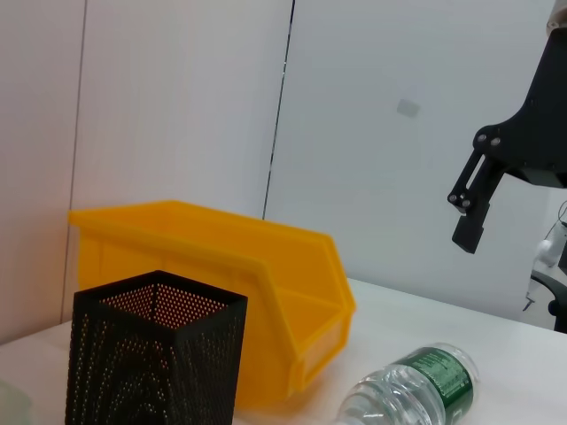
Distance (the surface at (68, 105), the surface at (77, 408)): 28.4 centimeters.
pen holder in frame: 1.
